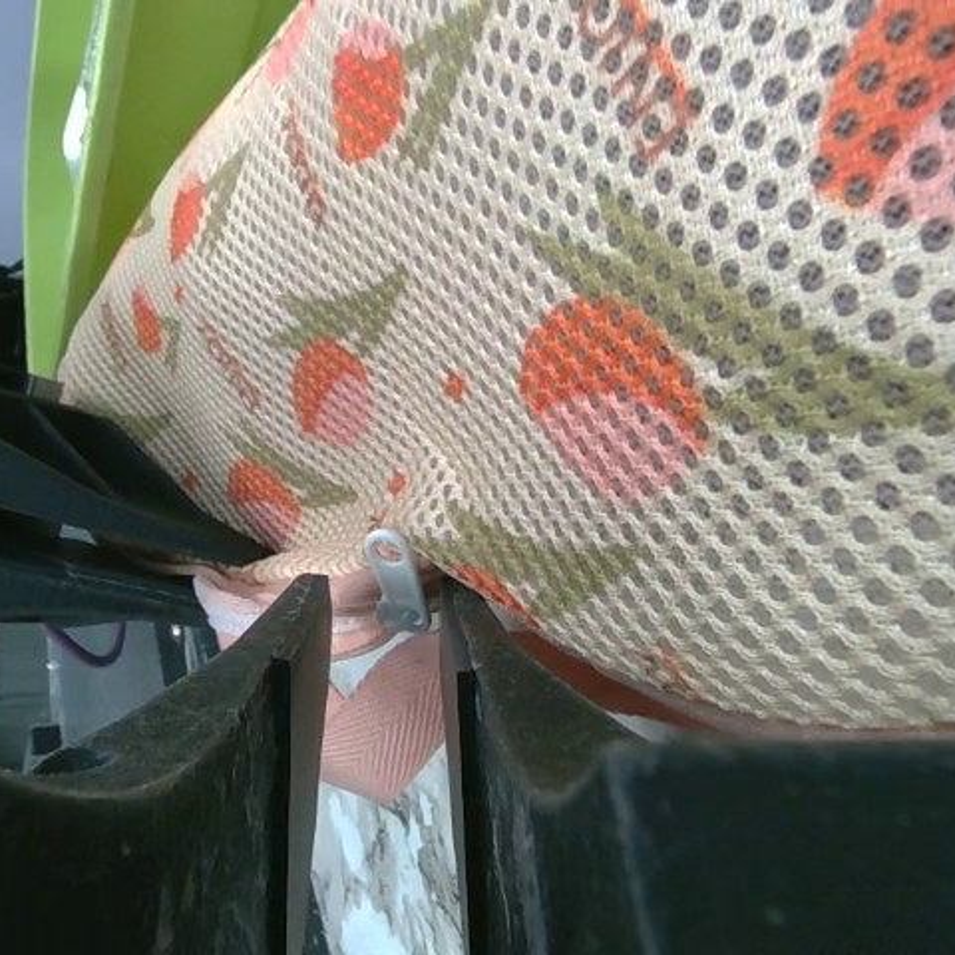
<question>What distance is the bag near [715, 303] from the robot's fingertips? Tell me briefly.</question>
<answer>Something like 8.7 centimeters.</answer>
